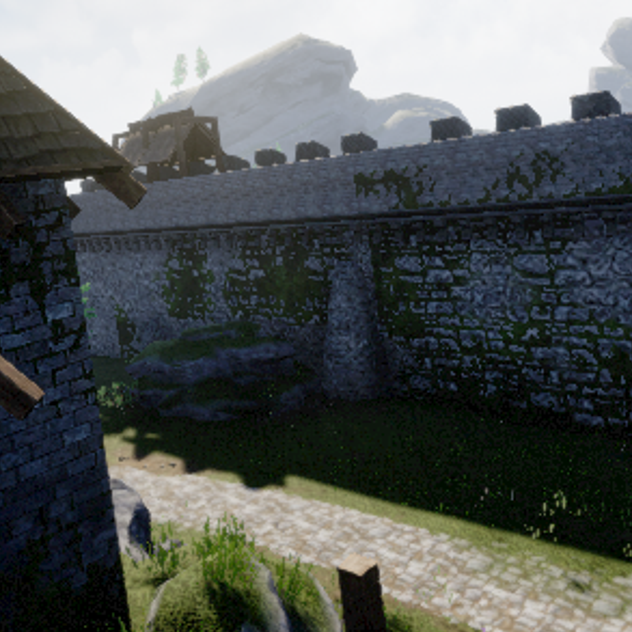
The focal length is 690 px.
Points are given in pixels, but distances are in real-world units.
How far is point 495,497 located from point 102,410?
18.1 meters

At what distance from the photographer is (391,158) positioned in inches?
1074

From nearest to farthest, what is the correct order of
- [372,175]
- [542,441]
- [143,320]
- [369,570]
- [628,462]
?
1. [369,570]
2. [628,462]
3. [542,441]
4. [372,175]
5. [143,320]

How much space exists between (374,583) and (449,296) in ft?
66.5

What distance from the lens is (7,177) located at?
267 inches

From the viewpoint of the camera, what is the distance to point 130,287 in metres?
41.4

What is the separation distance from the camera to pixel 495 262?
26.3 metres

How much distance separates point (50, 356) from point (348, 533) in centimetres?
1321

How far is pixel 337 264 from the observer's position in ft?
100

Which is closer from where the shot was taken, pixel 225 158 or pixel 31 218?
pixel 31 218

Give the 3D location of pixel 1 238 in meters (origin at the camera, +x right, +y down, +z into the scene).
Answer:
(-3.55, -0.87, 7.36)

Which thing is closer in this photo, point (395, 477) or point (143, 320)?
point (395, 477)

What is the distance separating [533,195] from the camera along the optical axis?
79.6 feet

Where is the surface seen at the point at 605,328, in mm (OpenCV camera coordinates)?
(9450, 217, 24587)

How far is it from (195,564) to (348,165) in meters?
21.1

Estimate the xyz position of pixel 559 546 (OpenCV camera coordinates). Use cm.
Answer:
(564, 529, 1823)

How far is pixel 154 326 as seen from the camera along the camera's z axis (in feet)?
132

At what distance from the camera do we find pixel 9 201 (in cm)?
683

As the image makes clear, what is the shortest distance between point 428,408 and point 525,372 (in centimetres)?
398

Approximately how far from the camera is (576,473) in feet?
71.3

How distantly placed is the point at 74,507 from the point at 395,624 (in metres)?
9.49

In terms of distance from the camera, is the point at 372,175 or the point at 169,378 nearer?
the point at 372,175

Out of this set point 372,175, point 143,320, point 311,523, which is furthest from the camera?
point 143,320
